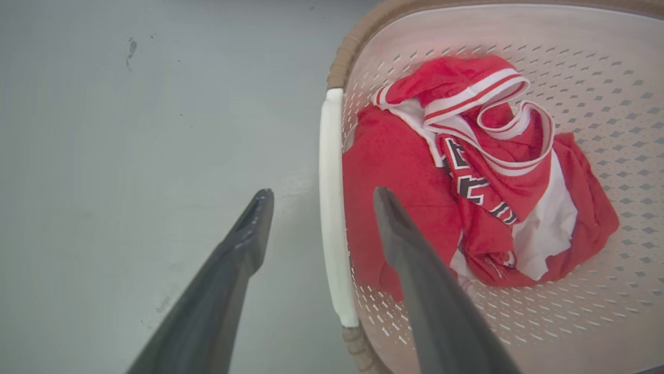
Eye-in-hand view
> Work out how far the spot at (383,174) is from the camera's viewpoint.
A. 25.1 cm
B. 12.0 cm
A
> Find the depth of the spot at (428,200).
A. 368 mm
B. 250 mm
B
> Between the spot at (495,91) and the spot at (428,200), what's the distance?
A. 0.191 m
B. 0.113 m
B
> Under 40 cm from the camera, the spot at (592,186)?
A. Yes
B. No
A
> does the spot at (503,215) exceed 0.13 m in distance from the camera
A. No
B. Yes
B
